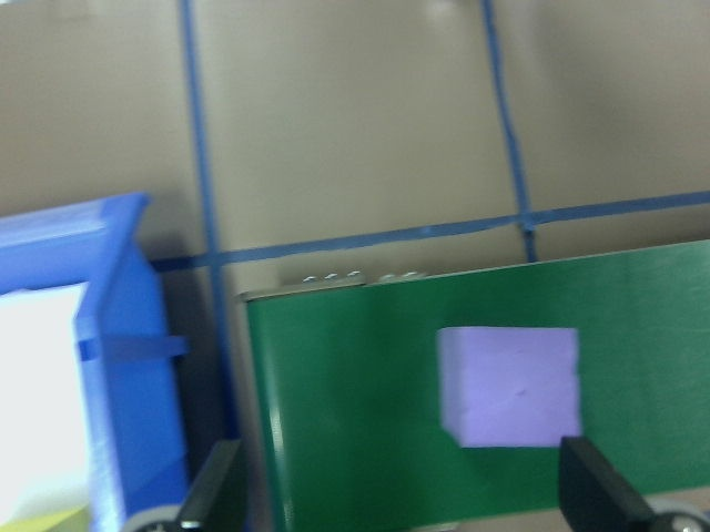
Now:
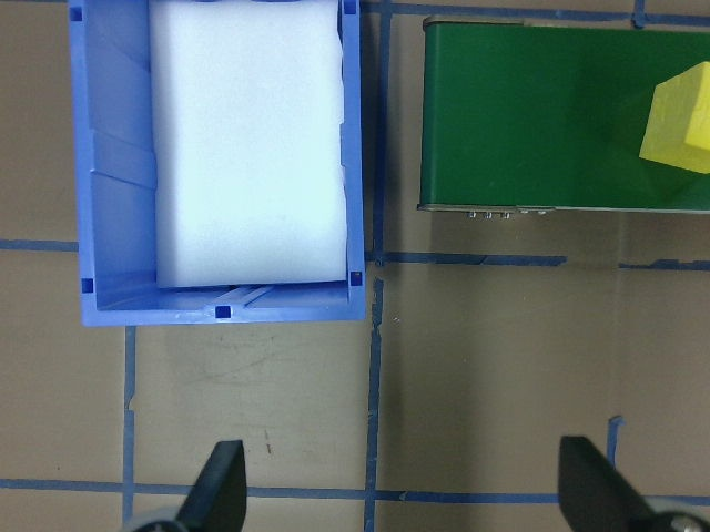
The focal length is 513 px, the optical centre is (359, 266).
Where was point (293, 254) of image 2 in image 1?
out of view
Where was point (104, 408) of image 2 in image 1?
out of view
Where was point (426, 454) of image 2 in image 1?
out of view
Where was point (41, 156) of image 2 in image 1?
out of view
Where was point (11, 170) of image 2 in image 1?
out of view
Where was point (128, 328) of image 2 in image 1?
out of view
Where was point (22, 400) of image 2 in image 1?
out of view
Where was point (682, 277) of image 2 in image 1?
out of view
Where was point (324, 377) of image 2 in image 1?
out of view
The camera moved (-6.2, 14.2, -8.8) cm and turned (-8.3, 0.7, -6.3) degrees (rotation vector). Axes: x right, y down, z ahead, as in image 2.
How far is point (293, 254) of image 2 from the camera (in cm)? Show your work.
Same point in image 1: out of view, so can't triangulate
Depth by eye ≈ 46.9 cm
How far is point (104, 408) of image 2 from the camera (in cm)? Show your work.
Same point in image 1: out of view, so can't triangulate
Depth by eye ≈ 50.7 cm
